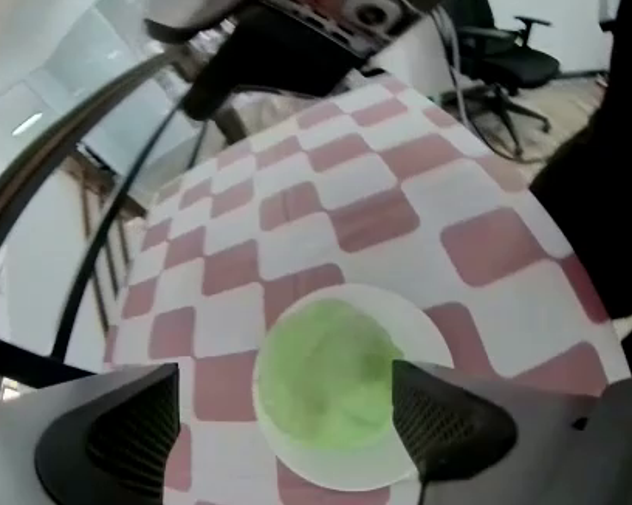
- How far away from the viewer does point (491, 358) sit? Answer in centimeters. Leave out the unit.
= 14.3
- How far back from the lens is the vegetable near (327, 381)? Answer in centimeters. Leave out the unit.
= 15.7
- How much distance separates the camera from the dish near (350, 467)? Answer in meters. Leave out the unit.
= 0.126
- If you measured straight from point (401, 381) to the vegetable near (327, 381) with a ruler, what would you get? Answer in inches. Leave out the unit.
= 3.6
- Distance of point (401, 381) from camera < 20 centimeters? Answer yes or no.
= yes
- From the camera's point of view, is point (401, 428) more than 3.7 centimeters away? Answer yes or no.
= yes
